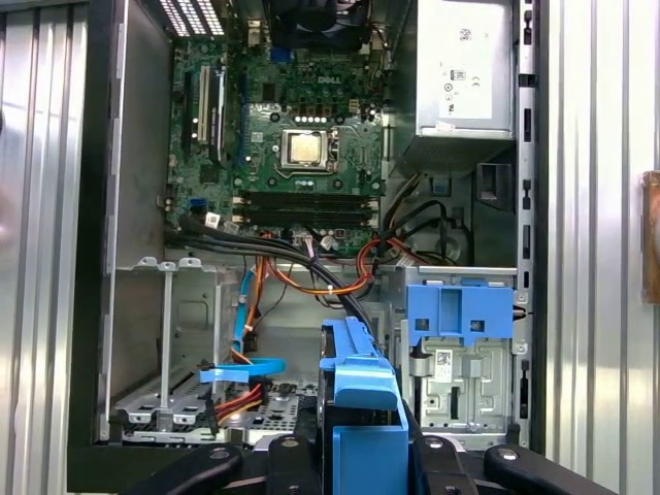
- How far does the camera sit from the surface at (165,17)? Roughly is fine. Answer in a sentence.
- Looking through the camera, the surface at (165,17) is about 42 centimeters away.
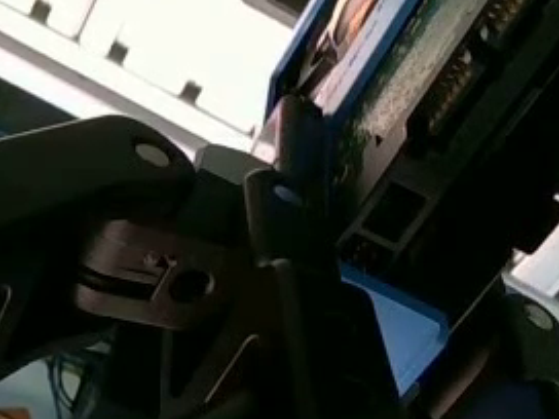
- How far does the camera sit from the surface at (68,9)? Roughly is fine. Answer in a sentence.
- Looking through the camera, the surface at (68,9) is about 39 centimeters away.
